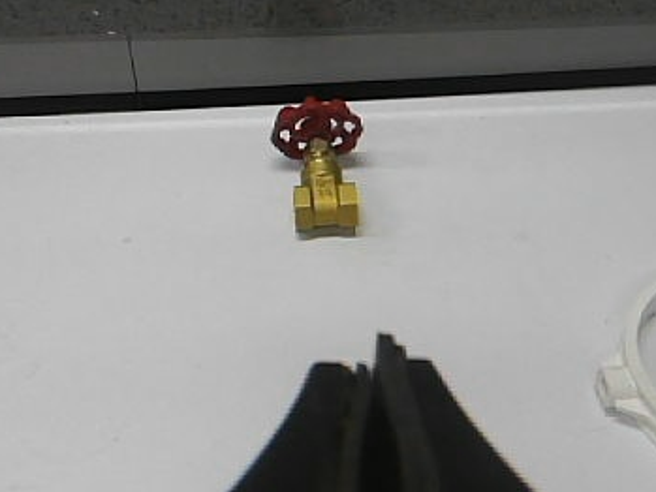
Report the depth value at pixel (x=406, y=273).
Its depth is about 18.8 inches.
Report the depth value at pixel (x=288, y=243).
Its depth is about 19.4 inches.
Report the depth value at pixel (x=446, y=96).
Its depth is about 23.4 inches.
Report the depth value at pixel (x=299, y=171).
Its depth is about 21.1 inches.
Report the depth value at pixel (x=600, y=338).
Its depth is about 17.5 inches.
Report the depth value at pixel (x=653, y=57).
Its depth is about 23.5 inches.
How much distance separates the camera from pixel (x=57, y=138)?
About 22.0 inches.
